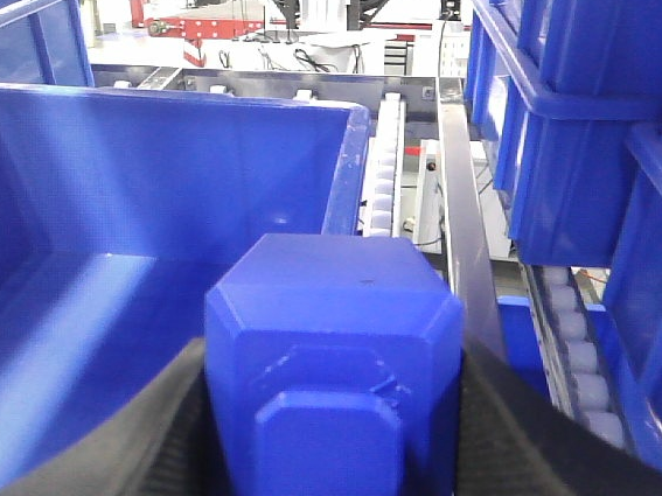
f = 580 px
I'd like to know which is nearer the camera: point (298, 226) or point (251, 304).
Looks like point (251, 304).

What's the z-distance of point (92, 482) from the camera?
It's about 0.070 m away.

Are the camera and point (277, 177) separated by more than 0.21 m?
yes

